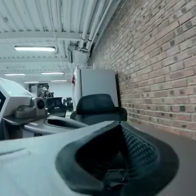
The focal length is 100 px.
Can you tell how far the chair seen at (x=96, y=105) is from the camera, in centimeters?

92.6 cm

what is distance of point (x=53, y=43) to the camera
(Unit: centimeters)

288.7 cm

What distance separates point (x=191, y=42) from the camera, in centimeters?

37.8 cm

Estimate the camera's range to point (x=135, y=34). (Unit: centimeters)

89.9 cm

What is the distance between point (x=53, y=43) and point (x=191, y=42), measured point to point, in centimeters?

350.2 cm

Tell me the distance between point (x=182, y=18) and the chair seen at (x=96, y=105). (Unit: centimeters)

96.2 cm

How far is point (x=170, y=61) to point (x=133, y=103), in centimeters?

67.6 cm

